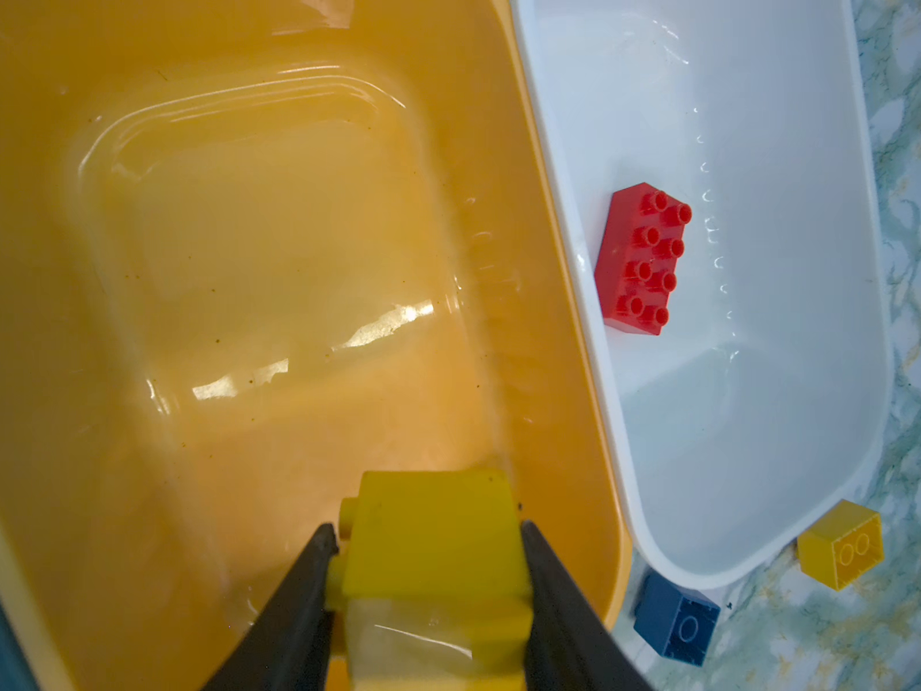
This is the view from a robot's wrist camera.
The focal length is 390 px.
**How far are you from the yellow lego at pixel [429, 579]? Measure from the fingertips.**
around 20 mm

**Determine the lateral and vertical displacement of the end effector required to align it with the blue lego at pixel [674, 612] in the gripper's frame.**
right 134 mm / down 134 mm

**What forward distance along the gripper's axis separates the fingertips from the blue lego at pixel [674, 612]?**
around 56 mm

